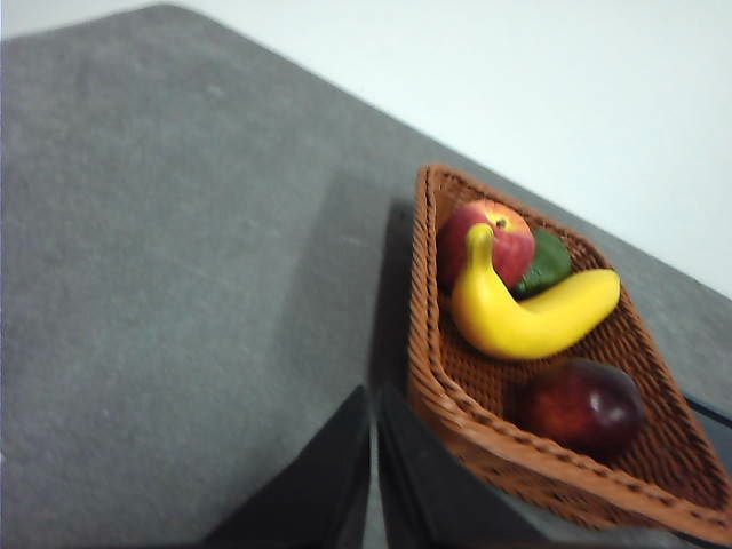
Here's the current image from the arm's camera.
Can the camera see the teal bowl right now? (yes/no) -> no
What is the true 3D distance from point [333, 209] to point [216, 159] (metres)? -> 0.099 meters
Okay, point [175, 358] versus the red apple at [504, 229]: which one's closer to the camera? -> point [175, 358]
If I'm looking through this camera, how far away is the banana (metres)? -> 0.329 meters
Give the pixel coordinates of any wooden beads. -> I can't tell, because I don't see any wooden beads.
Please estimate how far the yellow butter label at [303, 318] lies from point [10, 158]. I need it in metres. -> I can't tell, because I don't see any yellow butter label.
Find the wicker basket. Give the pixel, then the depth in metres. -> [480, 429], 0.225 meters
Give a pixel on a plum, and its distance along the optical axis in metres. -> [582, 406], 0.278 meters
